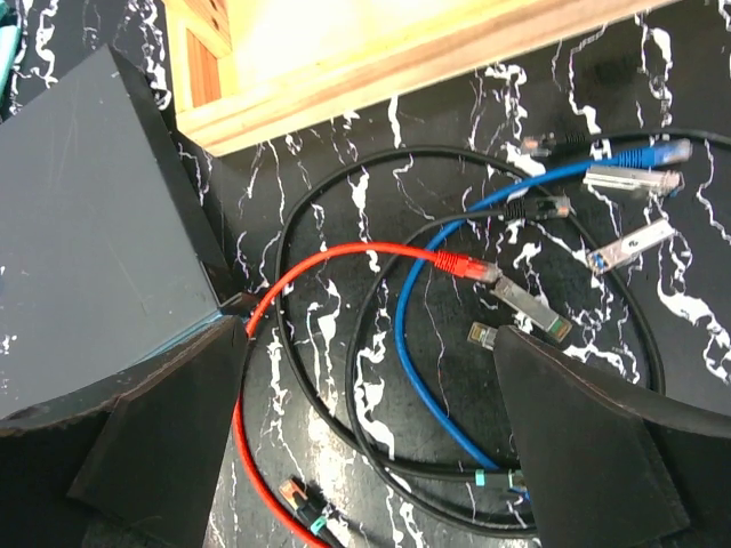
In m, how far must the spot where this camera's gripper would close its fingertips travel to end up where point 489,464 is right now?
0.195

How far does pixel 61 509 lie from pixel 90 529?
0.011 metres

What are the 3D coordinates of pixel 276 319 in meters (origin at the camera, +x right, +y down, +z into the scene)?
(-0.074, 0.032, 0.355)

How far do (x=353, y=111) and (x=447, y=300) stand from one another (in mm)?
178

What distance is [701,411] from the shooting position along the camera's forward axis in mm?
78

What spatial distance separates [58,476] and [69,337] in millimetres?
355

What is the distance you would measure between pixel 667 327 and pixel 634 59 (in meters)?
0.192

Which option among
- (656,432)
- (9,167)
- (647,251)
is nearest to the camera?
(656,432)

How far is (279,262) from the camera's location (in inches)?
14.21

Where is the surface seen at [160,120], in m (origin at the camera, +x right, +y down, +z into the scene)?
(-0.191, -0.144, 0.403)

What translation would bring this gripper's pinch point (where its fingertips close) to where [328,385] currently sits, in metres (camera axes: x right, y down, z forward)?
(-0.030, 0.061, 0.191)

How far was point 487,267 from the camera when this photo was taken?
31.0cm

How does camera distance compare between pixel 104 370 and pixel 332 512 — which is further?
pixel 104 370

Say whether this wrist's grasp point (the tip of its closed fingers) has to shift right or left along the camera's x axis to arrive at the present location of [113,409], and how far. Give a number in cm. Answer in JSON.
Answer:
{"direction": "left", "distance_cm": 4.4}

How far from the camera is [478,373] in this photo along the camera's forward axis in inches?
12.29

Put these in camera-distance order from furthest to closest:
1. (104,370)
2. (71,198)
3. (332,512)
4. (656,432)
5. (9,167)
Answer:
(9,167) → (71,198) → (104,370) → (332,512) → (656,432)

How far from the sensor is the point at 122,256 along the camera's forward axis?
1.171 feet

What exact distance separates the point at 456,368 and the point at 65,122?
402 mm

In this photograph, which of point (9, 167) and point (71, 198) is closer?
point (71, 198)

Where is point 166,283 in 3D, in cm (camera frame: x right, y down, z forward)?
(-15.6, 0.4, 34.1)

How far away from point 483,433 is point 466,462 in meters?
0.023

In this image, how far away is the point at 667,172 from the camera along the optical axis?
0.965ft

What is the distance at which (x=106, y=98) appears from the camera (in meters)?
0.391

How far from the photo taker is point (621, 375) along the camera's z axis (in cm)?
28.8

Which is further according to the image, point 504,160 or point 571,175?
point 504,160

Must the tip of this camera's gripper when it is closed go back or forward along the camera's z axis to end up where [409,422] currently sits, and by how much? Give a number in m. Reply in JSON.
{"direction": "forward", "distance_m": 0.170}

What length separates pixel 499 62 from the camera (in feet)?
1.136
